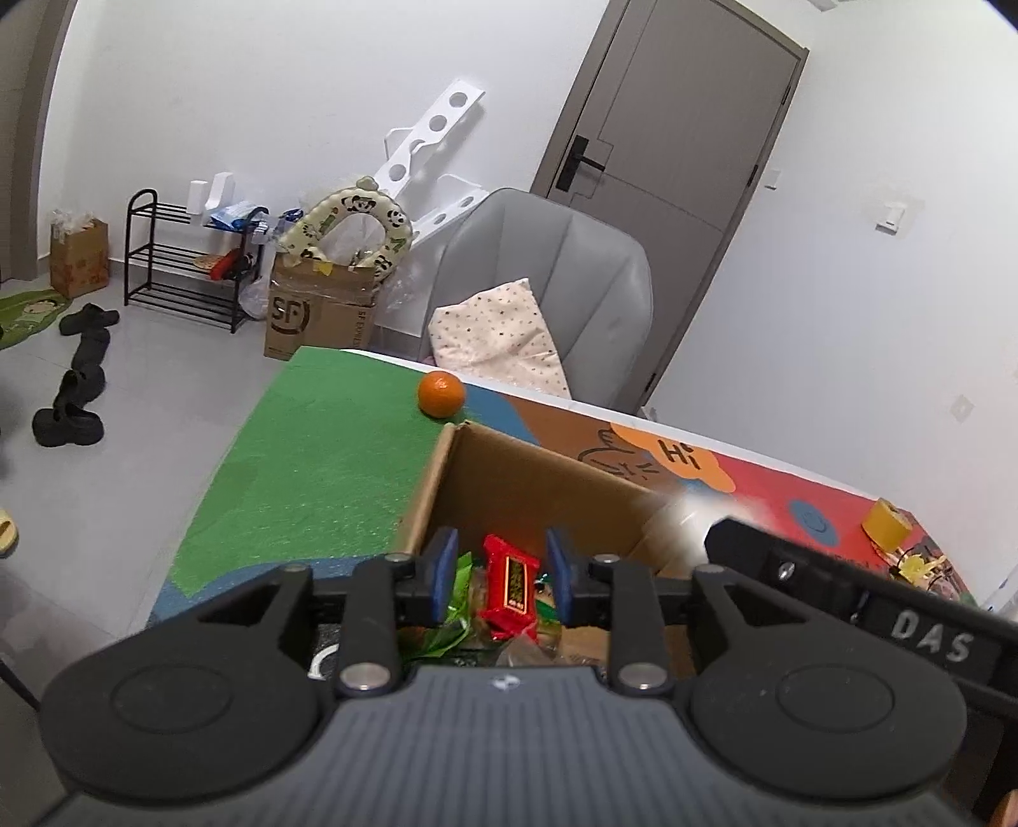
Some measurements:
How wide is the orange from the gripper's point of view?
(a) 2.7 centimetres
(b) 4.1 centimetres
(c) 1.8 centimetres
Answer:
b
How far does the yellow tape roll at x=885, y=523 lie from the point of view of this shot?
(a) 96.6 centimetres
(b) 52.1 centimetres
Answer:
b
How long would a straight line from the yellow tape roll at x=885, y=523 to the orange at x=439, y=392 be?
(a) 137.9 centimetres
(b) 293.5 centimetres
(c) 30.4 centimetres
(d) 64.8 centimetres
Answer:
d
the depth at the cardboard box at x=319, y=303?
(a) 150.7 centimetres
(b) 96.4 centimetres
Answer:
a
